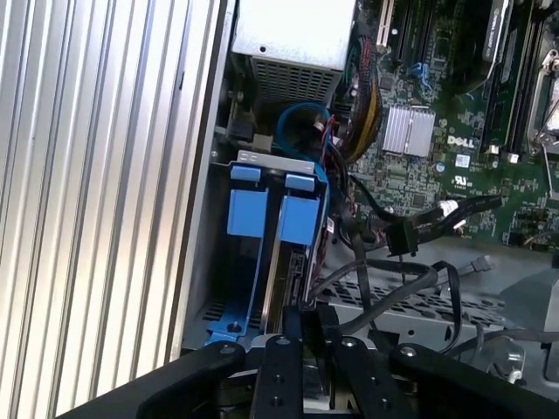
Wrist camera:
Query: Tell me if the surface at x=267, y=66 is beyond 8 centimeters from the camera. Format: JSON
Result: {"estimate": true}
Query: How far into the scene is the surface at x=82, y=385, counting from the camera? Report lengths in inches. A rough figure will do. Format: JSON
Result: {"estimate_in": 14}
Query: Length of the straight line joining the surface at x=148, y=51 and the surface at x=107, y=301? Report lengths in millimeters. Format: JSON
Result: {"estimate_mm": 263}
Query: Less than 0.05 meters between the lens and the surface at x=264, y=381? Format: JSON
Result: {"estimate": false}
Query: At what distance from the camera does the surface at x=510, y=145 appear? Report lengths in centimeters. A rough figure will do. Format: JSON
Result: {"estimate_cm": 32}
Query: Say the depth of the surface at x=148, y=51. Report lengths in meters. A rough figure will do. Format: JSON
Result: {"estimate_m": 0.35}
